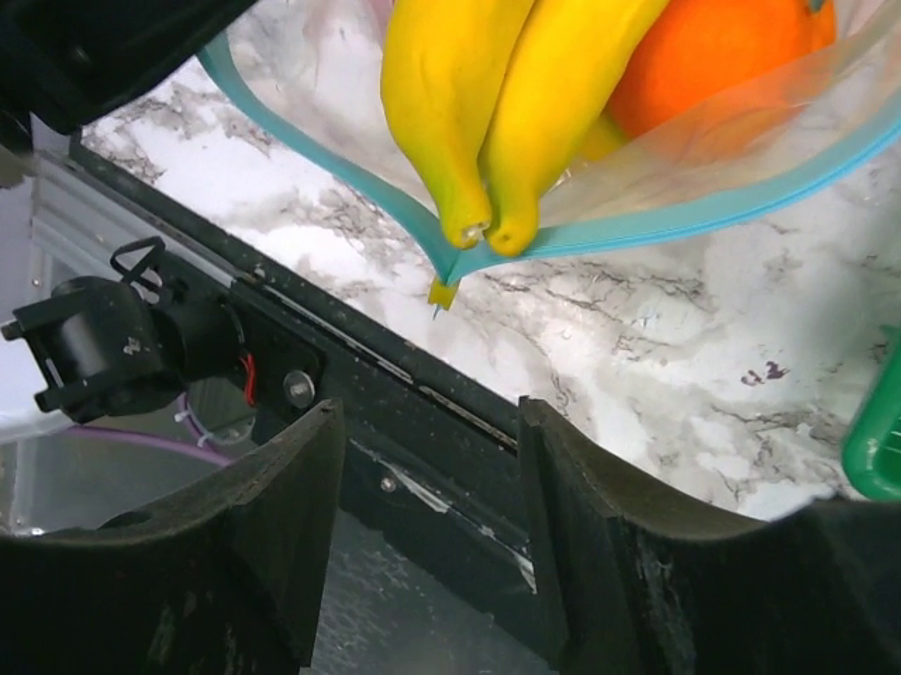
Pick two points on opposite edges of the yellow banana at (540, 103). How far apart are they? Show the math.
Actual span ~ 2.6 cm
Opposite edges: (504, 83), (588, 130)
Span in the image = sqrt((588 - 504)**2 + (130 - 83)**2) = 96 px
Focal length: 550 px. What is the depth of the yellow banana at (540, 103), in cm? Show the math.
Distance from the camera = focal length * actual span / span in the image = 550 * 2.6 / 96 = 14.9 cm
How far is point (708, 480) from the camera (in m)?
0.307
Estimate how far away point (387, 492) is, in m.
0.413
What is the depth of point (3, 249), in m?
0.563
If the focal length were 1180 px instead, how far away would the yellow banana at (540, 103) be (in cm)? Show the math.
Distance from the camera = focal length * actual span / span in the image = 1180 * 2.6 / 96 = 32.0 cm
